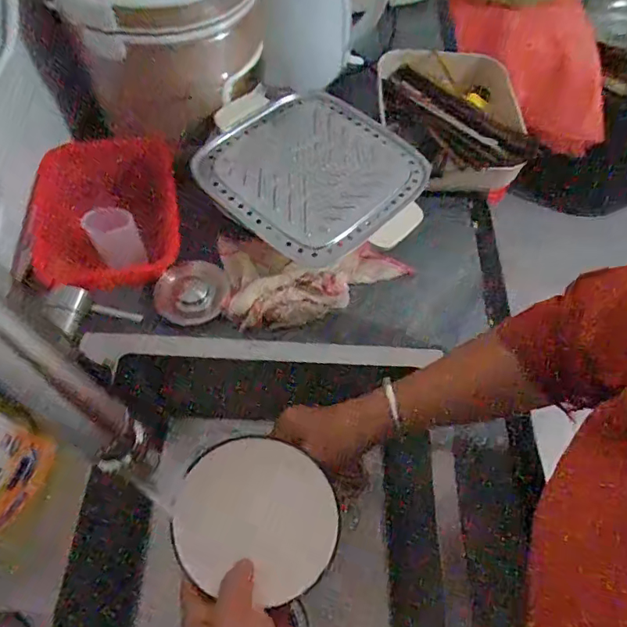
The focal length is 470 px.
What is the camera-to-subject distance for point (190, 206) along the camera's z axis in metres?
0.522

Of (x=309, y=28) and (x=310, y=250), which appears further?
(x=309, y=28)

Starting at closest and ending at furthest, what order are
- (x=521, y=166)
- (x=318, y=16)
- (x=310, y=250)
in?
(x=310, y=250)
(x=521, y=166)
(x=318, y=16)

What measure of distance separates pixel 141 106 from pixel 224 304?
23.1 centimetres

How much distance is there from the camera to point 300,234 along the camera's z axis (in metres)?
0.507

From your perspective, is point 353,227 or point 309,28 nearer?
point 353,227

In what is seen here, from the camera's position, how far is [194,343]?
0.522 metres

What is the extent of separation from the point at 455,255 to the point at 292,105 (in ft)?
0.907

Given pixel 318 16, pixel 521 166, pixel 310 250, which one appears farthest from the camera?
pixel 318 16

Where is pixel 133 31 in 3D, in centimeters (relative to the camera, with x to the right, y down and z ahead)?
(-18.0, -28.2, 47.5)

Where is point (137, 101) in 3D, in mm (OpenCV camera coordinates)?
(-189, -228, 510)

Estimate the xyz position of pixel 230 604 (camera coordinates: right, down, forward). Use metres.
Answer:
(-0.062, 0.217, 0.354)

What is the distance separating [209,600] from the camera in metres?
0.358

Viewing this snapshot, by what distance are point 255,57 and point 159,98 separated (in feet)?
0.456

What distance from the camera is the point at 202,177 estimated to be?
529 mm

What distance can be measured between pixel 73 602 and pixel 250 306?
1.063 feet

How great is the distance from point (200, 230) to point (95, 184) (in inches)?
4.93

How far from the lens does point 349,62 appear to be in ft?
2.385

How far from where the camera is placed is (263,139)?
56.4 cm

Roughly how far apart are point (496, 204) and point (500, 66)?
0.734 ft

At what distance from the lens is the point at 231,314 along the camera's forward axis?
527 mm

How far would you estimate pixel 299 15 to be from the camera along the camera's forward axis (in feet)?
2.233

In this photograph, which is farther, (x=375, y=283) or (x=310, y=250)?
(x=375, y=283)
